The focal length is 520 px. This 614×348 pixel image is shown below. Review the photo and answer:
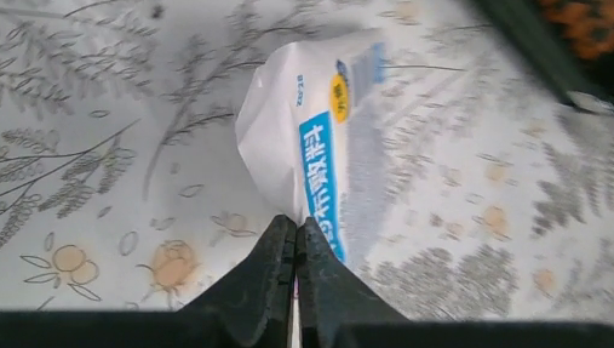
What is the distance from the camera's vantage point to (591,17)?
219 mm

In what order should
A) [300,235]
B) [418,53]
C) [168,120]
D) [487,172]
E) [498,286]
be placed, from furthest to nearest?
1. [498,286]
2. [487,172]
3. [418,53]
4. [168,120]
5. [300,235]

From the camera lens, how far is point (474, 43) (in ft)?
0.798

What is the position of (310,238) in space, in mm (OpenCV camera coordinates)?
(1, 15, 121)

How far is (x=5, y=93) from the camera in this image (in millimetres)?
170

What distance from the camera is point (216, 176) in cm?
20.6

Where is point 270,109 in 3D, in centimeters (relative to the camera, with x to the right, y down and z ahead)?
(-1.0, -1.7, 13.7)

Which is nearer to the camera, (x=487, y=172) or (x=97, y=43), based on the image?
(x=97, y=43)

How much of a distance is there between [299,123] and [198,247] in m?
0.091

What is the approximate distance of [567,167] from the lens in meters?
0.288

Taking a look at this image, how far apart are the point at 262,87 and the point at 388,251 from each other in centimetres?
13.5

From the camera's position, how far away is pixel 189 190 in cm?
20.2

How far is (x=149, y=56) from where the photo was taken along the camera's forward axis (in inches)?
7.31

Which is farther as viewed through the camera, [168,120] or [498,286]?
[498,286]

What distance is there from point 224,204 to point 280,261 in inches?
4.21

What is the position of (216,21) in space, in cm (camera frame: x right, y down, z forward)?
(-3.4, -5.7, 19.3)

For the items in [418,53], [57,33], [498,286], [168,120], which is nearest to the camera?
[57,33]

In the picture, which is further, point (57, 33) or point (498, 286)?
point (498, 286)

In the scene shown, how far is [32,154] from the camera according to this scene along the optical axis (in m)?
0.177

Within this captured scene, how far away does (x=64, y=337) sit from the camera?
0.033 m

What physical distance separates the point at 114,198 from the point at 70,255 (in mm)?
26

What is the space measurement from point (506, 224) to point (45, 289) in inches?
8.68

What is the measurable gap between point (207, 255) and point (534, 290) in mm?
193
